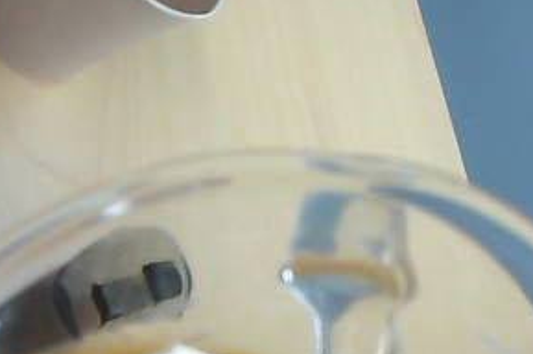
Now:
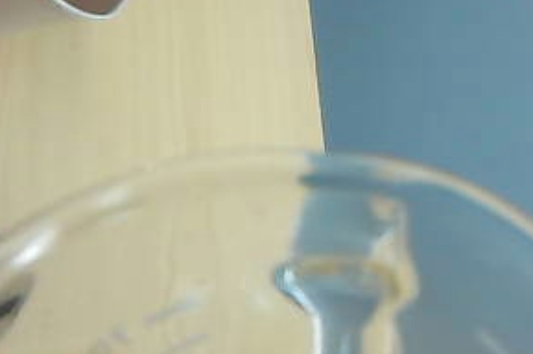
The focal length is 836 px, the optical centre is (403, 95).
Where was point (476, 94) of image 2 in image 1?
out of view
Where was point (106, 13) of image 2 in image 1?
[207, 12]
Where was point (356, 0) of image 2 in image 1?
out of view
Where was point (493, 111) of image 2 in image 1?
out of view
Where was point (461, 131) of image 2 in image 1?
out of view
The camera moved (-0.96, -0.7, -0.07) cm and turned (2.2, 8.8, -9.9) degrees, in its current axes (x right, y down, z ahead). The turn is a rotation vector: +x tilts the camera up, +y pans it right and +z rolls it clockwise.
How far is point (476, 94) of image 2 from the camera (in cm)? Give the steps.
Same point in image 1: out of view, so can't triangulate
Estimated depth ≈ 187.7 cm
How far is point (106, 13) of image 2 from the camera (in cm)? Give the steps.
Same point in image 1: (207, 12)
Lens distortion: small
With the camera's turn undone = (207, 12) rotated by (-2.2, -8.8, 9.9) degrees = (83, -4)
Shift in x = 83 - 106 = -23 px
Pixels from centre = 83 - 403 = -320 px
Depth = (focal length * move right - pixels from centre * move ahead) / shift = (836 * (-0.96) - (-320) * (-0.07)) / (-23) = (-802.56 - 22.4) / (-23) = -824.96 / (-23) = 35.9 cm
